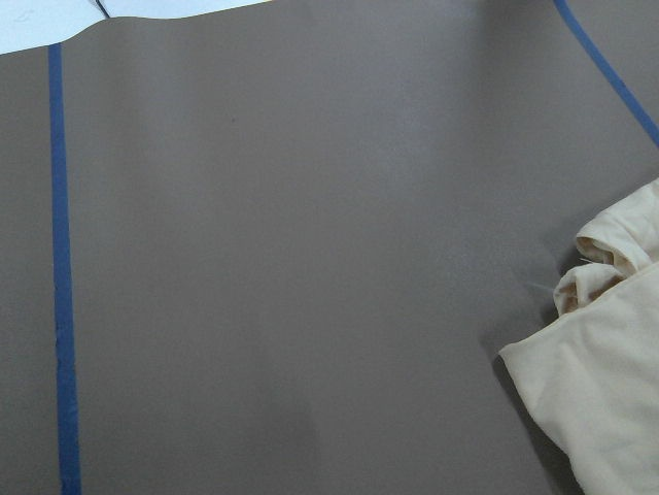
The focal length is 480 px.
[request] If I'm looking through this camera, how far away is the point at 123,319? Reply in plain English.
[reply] The estimated depth of the point at 123,319 from the camera is 27.2 centimeters.
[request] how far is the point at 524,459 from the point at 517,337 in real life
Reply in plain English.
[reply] The distance from the point at 517,337 to the point at 524,459 is 6.3 centimeters.
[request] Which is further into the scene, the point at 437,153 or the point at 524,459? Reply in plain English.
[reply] Of the two, the point at 437,153 and the point at 524,459, the farther is the point at 437,153.
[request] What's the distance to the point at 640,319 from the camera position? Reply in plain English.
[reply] The camera sees the point at 640,319 at a depth of 26.8 centimeters.
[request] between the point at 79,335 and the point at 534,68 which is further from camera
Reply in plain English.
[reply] In terms of distance to the camera, between the point at 79,335 and the point at 534,68 the larger belongs to the point at 534,68.
